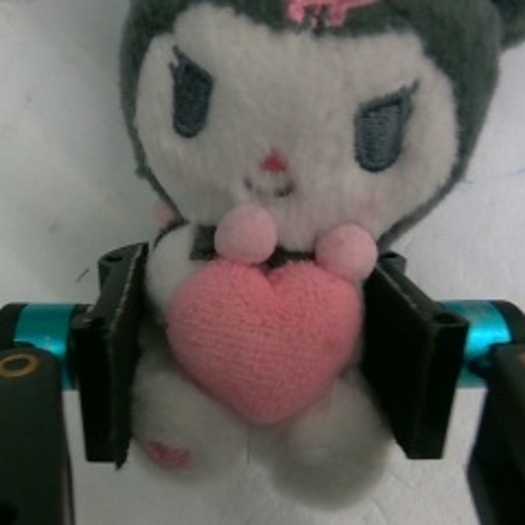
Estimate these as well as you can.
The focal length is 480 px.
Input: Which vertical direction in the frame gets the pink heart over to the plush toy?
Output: up
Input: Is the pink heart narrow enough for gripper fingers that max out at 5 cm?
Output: yes
